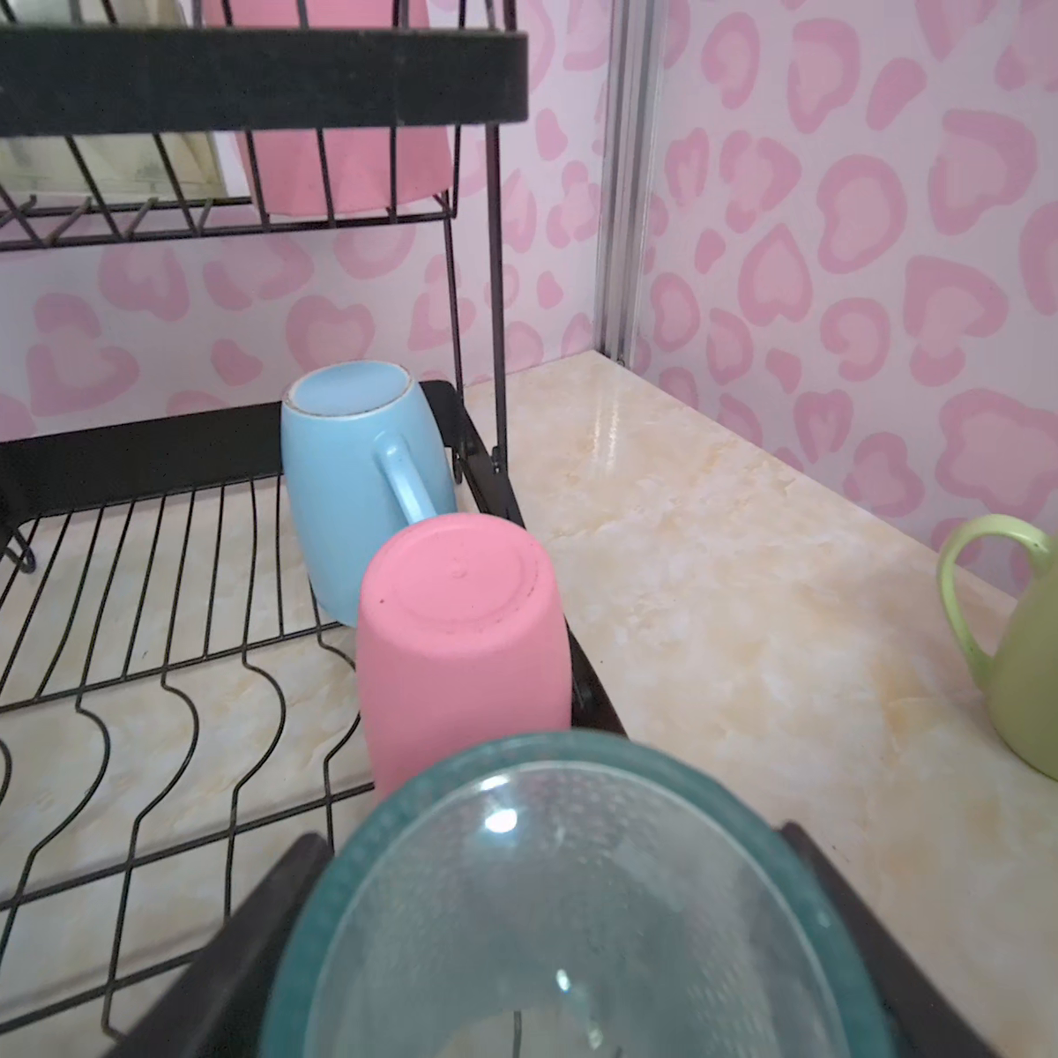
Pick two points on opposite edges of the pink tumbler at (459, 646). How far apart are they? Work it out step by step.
Physical span ≈ 6.3 cm
Edge pixels: (357, 667), (565, 625)
Span in pixels = sqrt((565 - 357)^2 + (667 - 625)^2) = 212 px
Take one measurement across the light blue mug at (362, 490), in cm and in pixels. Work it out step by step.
Physical span ≈ 7.3 cm
Edge pixels: (291, 508), (449, 470)
Span in pixels = sqrt((449 - 291)^2 + (508 - 470)^2) = 163 px
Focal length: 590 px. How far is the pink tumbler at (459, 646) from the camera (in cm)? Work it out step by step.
Distance = focal length * physical span / span in pixels = 590 * 6.3 / 212 = 17.5 cm
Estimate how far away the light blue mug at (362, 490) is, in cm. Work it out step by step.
Distance = focal length * physical span / span in pixels = 590 * 7.3 / 163 = 26.4 cm
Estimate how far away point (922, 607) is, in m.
0.352
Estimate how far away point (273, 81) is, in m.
0.133
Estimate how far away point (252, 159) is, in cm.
18.6
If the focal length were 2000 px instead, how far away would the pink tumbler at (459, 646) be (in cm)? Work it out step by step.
Distance = focal length * physical span / span in pixels = 2000 * 6.3 / 212 = 59.4 cm
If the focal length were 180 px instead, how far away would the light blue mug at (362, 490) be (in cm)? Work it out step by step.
Distance = focal length * physical span / span in pixels = 180 * 7.3 / 163 = 8.1 cm
